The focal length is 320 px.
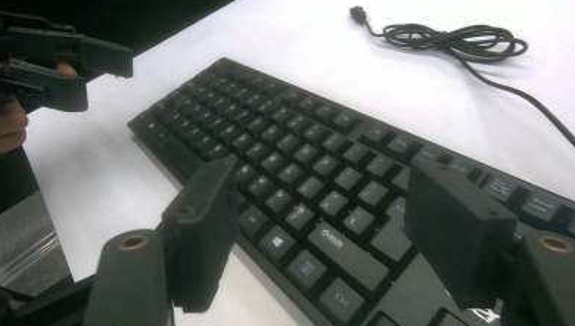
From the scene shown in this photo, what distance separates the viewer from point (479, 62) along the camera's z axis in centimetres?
27.0

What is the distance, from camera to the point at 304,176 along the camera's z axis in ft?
0.687

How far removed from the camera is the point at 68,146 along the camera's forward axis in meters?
0.346

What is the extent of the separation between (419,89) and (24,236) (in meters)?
1.499

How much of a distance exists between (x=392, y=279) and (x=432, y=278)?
18 mm

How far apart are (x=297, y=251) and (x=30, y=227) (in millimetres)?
1477

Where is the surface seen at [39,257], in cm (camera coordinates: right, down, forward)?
(-86.8, 33.0, 113.3)

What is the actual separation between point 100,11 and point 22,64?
35.3 centimetres

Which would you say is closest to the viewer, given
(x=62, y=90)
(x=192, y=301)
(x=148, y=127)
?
(x=192, y=301)

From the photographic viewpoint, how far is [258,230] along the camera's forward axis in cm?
19.0

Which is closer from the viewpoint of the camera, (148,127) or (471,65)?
(471,65)

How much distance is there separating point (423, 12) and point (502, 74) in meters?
0.143

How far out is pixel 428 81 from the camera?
272 millimetres

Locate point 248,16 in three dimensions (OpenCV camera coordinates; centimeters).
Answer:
(-5.8, -21.8, 47.4)

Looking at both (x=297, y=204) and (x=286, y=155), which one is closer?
(x=297, y=204)

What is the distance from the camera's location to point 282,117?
0.833 ft

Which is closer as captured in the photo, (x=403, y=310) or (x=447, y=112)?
(x=403, y=310)

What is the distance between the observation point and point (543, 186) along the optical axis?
182mm

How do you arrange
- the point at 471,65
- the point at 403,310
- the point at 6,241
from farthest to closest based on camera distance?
the point at 6,241
the point at 471,65
the point at 403,310

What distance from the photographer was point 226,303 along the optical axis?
18.6cm

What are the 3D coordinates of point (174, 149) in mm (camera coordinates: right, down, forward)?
(-93, -11, 268)

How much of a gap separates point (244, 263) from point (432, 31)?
0.268 m

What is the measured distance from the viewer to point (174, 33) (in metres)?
0.555
